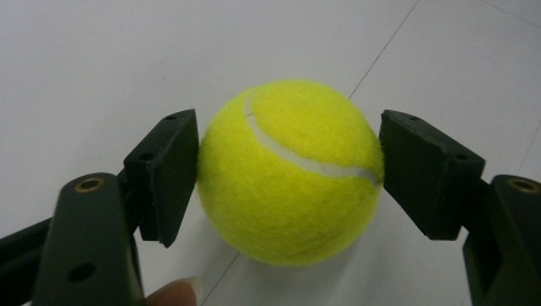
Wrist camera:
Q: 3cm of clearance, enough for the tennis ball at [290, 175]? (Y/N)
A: N
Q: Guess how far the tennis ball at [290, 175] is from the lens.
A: ~6.4cm
